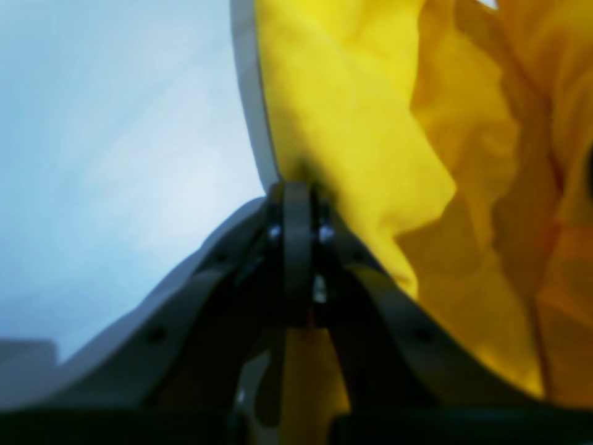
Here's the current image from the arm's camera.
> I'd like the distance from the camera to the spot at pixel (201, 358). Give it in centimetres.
Roughly 6.6 cm
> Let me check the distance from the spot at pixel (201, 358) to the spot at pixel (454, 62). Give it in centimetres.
Roughly 15.8 cm
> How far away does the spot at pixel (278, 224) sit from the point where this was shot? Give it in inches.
Roughly 3.8 in
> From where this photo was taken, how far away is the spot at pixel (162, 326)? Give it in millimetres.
Roughly 63 mm
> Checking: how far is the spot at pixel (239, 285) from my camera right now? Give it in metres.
Roughly 0.081 m
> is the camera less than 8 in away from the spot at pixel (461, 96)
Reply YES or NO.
YES
